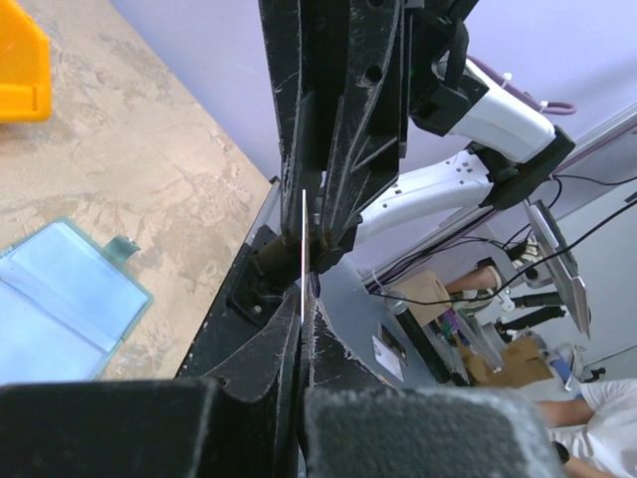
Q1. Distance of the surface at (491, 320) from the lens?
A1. 60.2 in

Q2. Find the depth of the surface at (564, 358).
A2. 106.5 in

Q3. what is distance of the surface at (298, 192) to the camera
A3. 7.1 in

